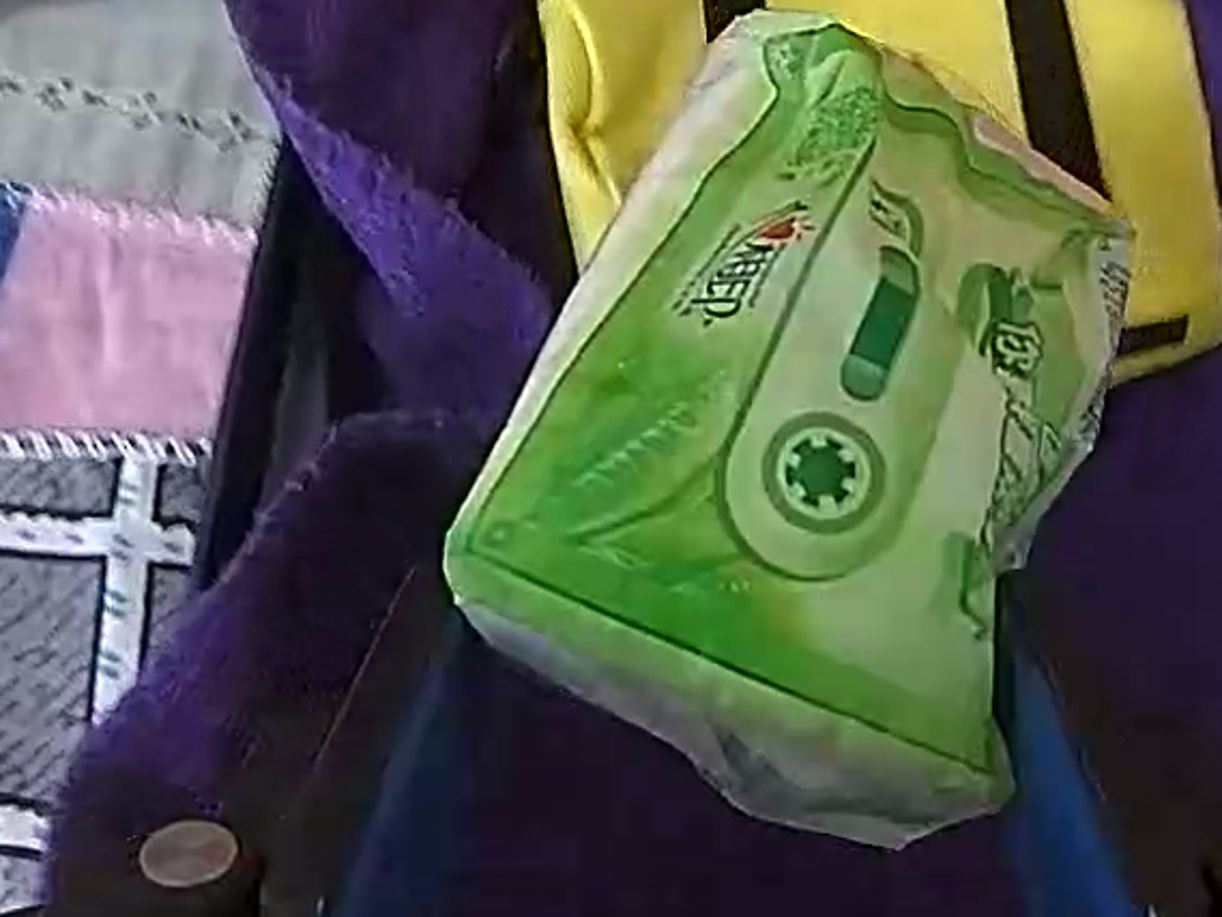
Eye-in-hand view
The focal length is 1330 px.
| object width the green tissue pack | 1.9 inches |
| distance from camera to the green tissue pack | 4.4 inches |
